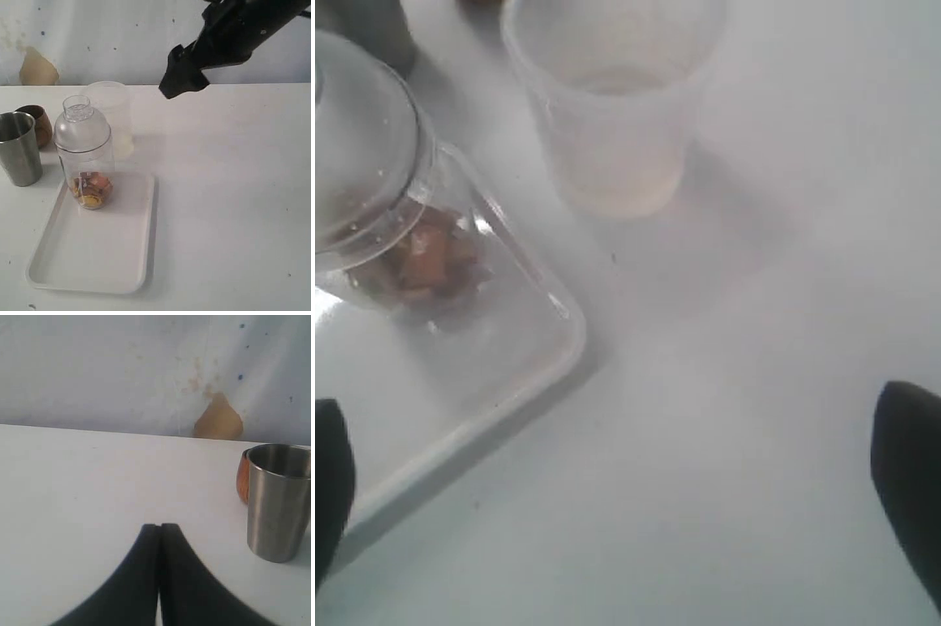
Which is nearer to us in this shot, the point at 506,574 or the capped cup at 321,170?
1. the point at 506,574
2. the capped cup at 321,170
2. the capped cup at 321,170
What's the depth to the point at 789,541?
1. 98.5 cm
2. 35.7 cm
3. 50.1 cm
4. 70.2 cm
2. 35.7 cm
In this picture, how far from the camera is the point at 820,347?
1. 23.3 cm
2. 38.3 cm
2. 38.3 cm
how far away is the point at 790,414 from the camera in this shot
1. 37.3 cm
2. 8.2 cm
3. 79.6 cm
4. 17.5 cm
1. 37.3 cm
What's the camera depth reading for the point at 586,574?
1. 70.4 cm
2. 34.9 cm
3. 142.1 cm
2. 34.9 cm
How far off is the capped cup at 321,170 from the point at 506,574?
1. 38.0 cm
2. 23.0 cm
2. 23.0 cm
